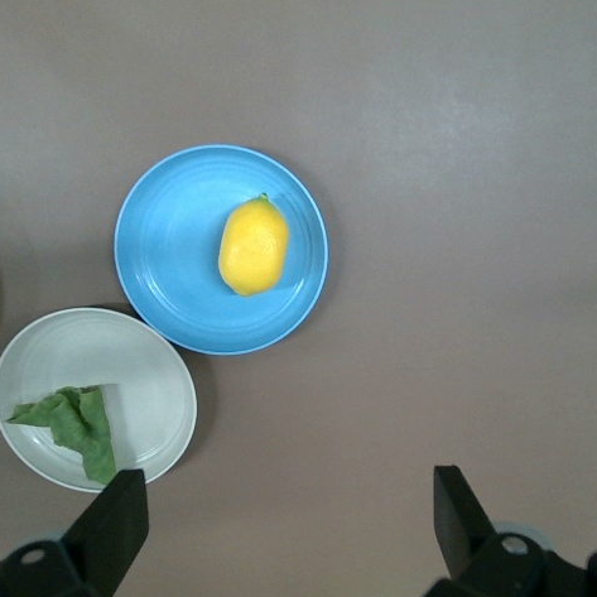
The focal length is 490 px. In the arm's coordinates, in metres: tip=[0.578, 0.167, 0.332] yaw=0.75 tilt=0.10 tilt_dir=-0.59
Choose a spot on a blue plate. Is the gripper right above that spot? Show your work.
Blue plate: pixel (176, 211)
Spot straight below the gripper: (301, 288)
Error right in the image: about -0.118 m
Error up in the image: about 0.076 m
Image right, in the arm's axes = (cos(yaw), sin(yaw)) = (cos(0.75), sin(0.75)) = (0.732, 0.682)
Image up, in the arm's axes = (-sin(yaw), cos(yaw)) = (-0.682, 0.732)
Move = error right * image right + error up * image up = -0.118 * (0.732, 0.682) + 0.076 * (-0.682, 0.732) = (-0.138, -0.025) m
New position = tip + move = (0.578, 0.167) + (-0.138, -0.025) = (0.440, 0.142) m
Length of the move = sqrt((-0.138)^2 + (-0.025)^2) = 0.140 m
Lined up (within 0.02 m)? 0.140 >= 0.02, so no
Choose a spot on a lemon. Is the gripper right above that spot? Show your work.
Lemon: pixel (258, 231)
Spot straight below the gripper: (301, 288)
Error right in the image: about -0.036 m
Error up in the image: about 0.060 m
Image right, in the arm's axes = (cos(yaw), sin(yaw)) = (cos(0.75), sin(0.75)) = (0.732, 0.682)
Image up, in the arm's axes = (-sin(yaw), cos(yaw)) = (-0.682, 0.732)
Move = error right * image right + error up * image up = -0.036 * (0.732, 0.682) + 0.060 * (-0.682, 0.732) = (-0.067, 0.019) m
New position = tip + move = (0.578, 0.167) + (-0.067, 0.019) = (0.511, 0.186) m
Length of the move = sqrt((-0.067)^2 + 0.019^2) = 0.070 m
Lined up (within 0.02 m)? 0.070 >= 0.02, so no
